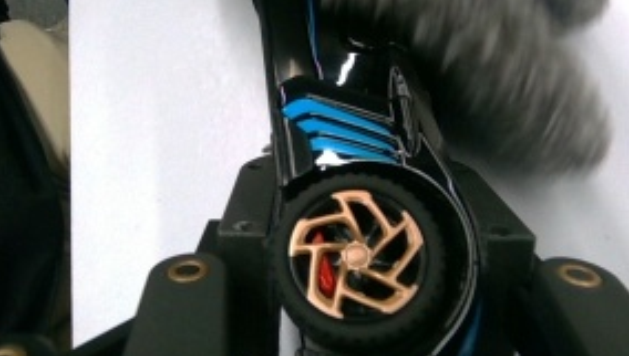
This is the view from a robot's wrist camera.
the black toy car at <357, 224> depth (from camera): 3.0 inches.
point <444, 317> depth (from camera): 2.8 inches.
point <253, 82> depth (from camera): 6.1 inches.
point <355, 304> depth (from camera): 2.9 inches.
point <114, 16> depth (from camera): 6.8 inches.
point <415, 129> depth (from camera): 3.4 inches.
